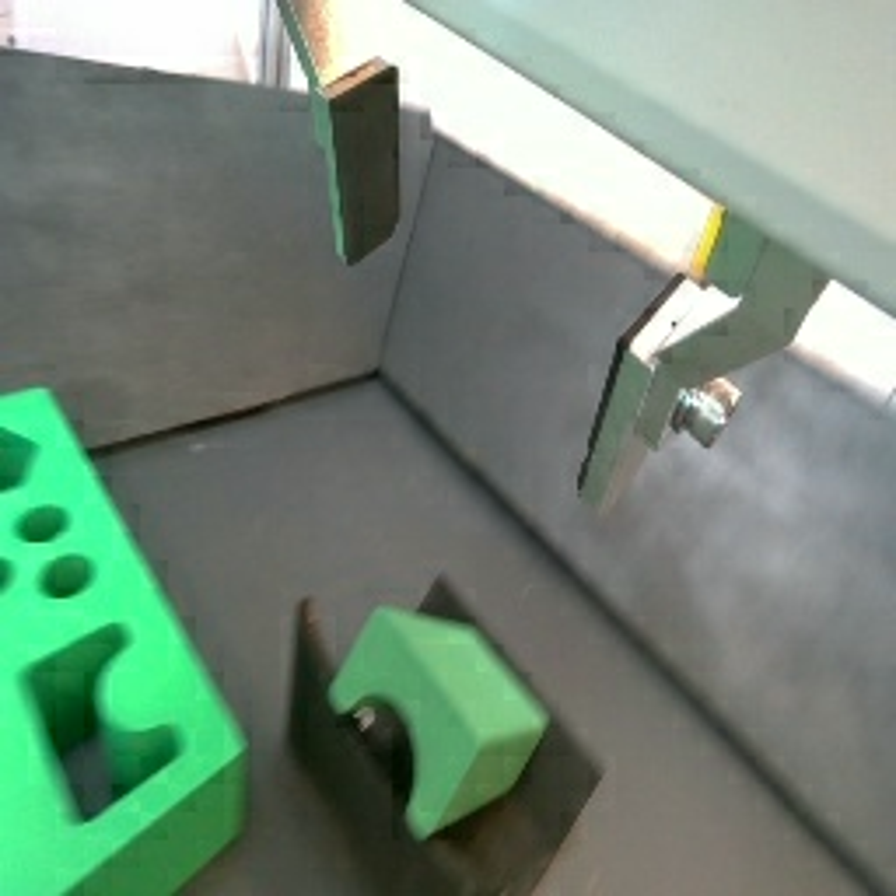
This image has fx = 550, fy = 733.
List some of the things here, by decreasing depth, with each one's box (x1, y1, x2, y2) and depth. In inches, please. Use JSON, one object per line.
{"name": "black block holder", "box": [287, 578, 602, 896], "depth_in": 8.9}
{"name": "green block with holes", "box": [0, 388, 245, 896], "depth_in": 8.8}
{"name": "green block with holes", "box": [329, 609, 550, 840], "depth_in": 7.8}

